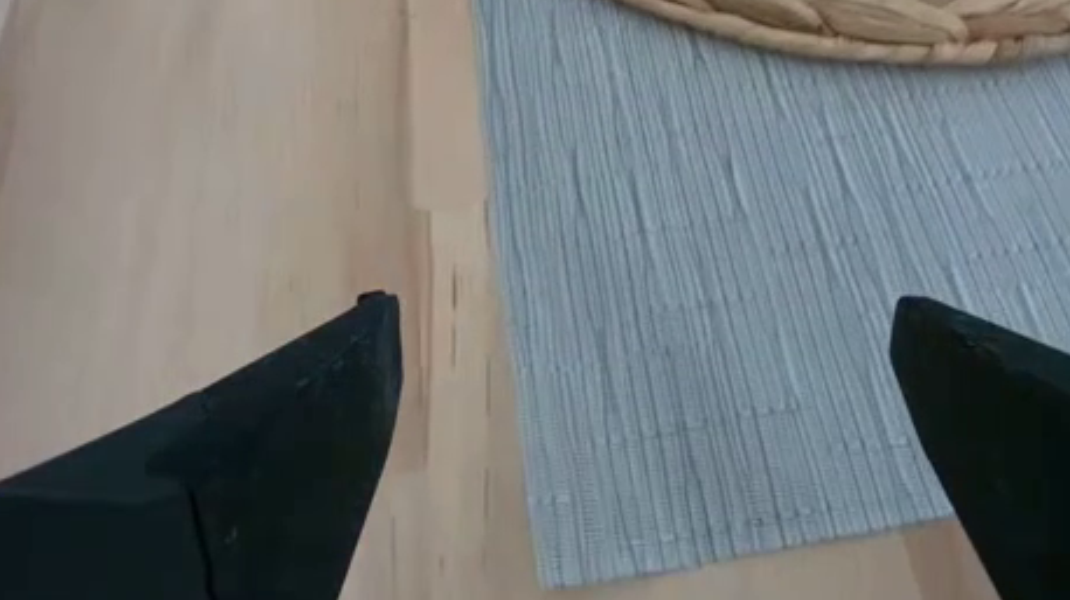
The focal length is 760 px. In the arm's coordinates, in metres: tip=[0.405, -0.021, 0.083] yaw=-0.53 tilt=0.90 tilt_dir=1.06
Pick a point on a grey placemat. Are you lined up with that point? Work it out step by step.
Grey placemat: at (783, 307)
Where the gripper would land if lowered vertically: (641, 458)
Offset right in the image ≈ 0.040 m
Offset up in the image ≈ 0.039 m
Image right, in the arm's axes = (cos(yaw), sin(yaw)) = (cos(-0.53), sin(-0.53)) = (0.863, -0.506)
Image up, in the arm's axes = (-sin(yaw), cos(yaw)) = (0.506, 0.863)
Move = offset right × image right + offset up × image up = 0.040 × (0.863, -0.506) + 0.039 × (0.506, 0.863) = (0.054, 0.013) m
New position = tip + move = (0.405, -0.021) + (0.054, 0.013) = (0.459, -0.008) m
Length of the move = √(0.054² + 0.013²) = 0.056 m
Lined up (within 0.02 m)? 0.056 ≥ 0.02, so no
